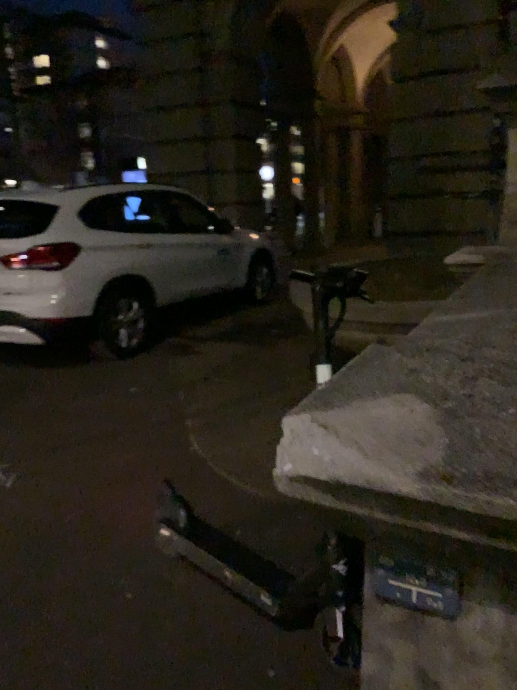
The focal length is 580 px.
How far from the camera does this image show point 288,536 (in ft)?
7.72

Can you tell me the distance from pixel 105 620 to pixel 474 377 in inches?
63.2

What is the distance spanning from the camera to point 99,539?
238 cm

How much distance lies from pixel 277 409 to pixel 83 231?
7.86 ft

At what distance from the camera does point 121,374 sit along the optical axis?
4.59 metres

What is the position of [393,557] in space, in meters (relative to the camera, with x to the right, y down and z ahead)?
(0.17, 0.27, 0.71)

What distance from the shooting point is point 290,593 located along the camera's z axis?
70.7 inches

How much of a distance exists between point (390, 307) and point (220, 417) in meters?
1.34

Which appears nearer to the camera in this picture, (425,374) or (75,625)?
(425,374)

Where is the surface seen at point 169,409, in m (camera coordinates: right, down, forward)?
(-0.58, 0.48, 3.81)

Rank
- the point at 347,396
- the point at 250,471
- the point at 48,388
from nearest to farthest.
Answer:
the point at 347,396 → the point at 250,471 → the point at 48,388

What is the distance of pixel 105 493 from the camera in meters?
2.75

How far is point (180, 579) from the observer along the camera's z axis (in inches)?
83.0

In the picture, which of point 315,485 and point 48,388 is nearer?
point 315,485

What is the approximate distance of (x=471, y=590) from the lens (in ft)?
2.21

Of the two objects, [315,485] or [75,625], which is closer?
[315,485]

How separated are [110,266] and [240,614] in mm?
3616

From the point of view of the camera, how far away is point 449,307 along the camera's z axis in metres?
1.46

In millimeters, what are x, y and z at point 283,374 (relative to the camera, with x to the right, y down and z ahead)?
(193, 282, 4383)

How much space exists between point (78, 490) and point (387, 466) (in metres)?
2.42

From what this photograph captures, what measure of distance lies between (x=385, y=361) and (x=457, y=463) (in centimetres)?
39

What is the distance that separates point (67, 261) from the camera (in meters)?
4.60

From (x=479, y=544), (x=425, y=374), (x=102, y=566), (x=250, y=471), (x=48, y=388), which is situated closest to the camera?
(x=479, y=544)
